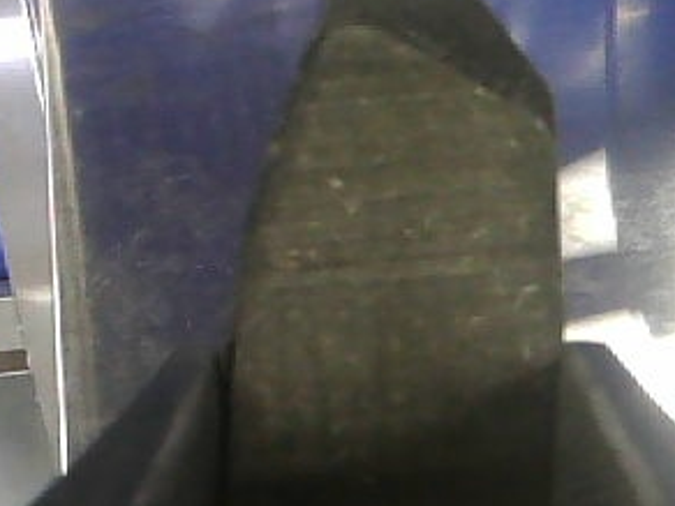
For the spot at (109,123) versus the spot at (394,414), the deeper object is the spot at (109,123).
Between the spot at (10,444) and the spot at (569,222), the more distant from the lens is the spot at (10,444).
The z-distance from the camera to the spot at (528,504) is 12cm.
The distance between the lens and the spot at (343,130) is 11cm.
